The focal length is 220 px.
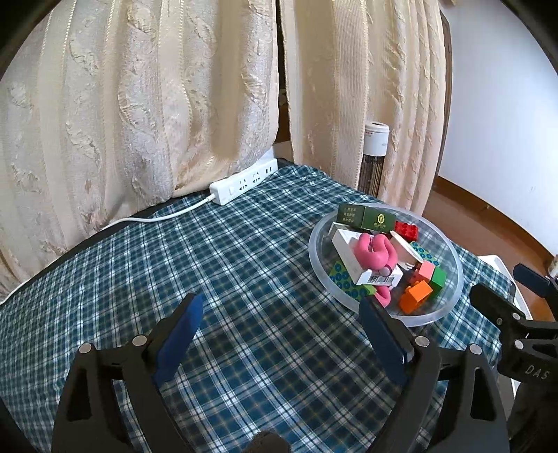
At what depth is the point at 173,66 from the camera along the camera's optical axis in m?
0.276

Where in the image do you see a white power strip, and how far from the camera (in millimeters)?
[243,181], 441 millimeters

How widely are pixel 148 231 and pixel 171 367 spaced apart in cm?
37.8

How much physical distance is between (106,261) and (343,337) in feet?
1.351

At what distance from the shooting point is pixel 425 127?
33.46 inches

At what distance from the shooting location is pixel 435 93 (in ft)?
2.551

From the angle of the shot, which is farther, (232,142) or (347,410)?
(232,142)

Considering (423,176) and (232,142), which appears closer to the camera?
(232,142)

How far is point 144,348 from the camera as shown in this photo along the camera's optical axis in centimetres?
6.2

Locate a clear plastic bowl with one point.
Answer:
(316, 257)

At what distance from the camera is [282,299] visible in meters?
0.245

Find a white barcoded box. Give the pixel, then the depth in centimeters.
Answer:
(349, 257), 23.4 centimeters

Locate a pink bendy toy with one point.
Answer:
(375,252)

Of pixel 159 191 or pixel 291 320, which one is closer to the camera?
pixel 291 320

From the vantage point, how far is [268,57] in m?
0.298

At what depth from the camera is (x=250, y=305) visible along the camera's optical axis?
0.239 metres

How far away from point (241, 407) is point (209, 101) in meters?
0.530

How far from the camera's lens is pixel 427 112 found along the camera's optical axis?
79.6cm

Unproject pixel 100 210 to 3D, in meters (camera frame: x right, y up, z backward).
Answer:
(-0.395, 0.055, -0.348)

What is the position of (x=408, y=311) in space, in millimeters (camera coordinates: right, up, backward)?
(150, -88, -207)

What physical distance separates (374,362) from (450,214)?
6.987 ft
